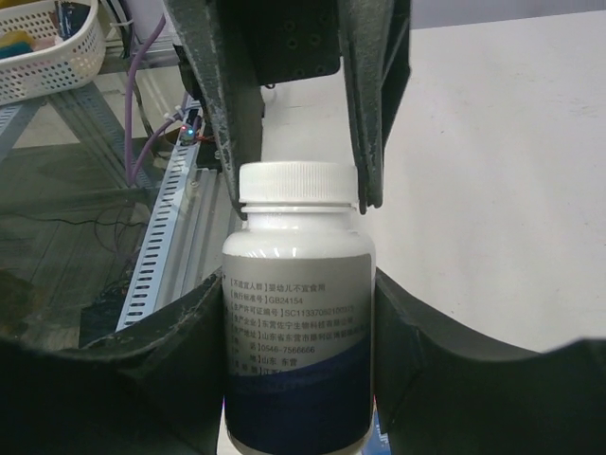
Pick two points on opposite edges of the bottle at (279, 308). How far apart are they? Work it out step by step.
Real span: about 4.4 cm
Endpoints: (224, 308), (372, 308)
Span in pixels = 372 - 224 = 148 px
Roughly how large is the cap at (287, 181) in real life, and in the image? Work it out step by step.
Real span: about 3.5 cm
Endpoints: (239, 181), (357, 183)
Span in pixels = sqrt((357 - 239)^2 + (183 - 181)^2) = 118 px
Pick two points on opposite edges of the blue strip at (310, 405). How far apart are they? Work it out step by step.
Real span: about 4.4 cm
Endpoints: (229, 429), (370, 389)
Span in pixels = sqrt((370 - 229)^2 + (429 - 389)^2) = 147 px
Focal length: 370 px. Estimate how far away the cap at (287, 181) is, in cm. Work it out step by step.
Depth = focal length * real span / span in pixels = 370 * 3.5 / 118 = 11.0 cm
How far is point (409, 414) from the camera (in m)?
0.086
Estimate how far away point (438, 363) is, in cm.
6.8
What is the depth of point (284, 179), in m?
0.102
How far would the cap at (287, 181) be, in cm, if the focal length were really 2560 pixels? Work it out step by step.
Depth = focal length * real span / span in pixels = 2560 * 3.5 / 118 = 75.9 cm
